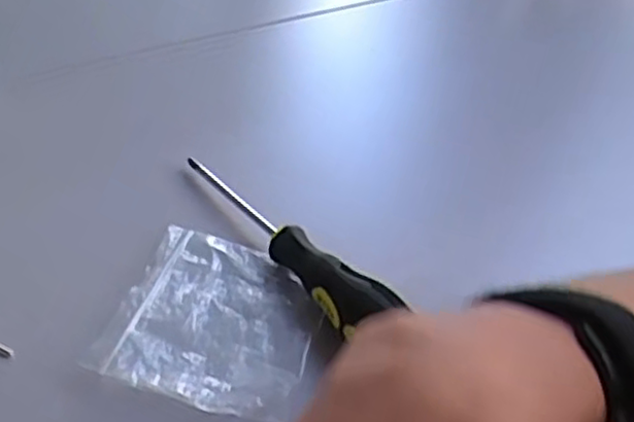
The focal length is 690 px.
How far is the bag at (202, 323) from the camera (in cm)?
36.5
